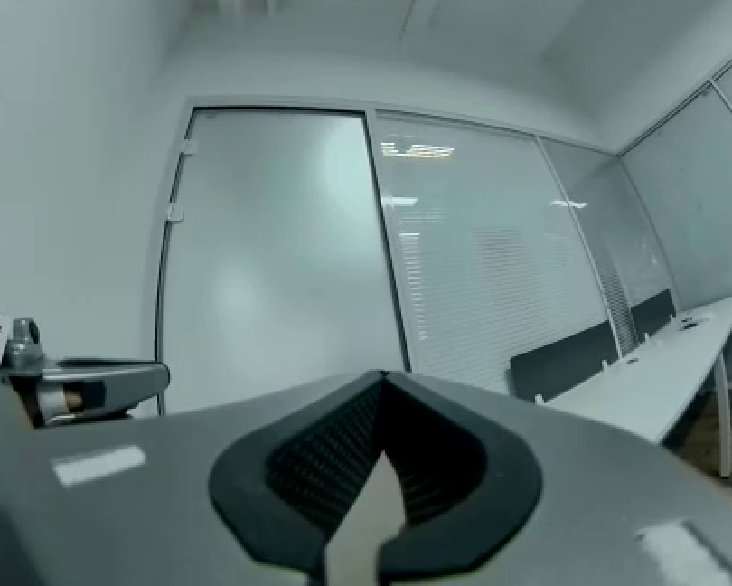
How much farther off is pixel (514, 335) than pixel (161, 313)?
My estimate is 0.27m.
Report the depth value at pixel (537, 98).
Looks like 1.65m.
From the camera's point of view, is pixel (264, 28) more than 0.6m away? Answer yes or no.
yes
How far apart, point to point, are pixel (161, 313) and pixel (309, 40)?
I'd say 1.72m.
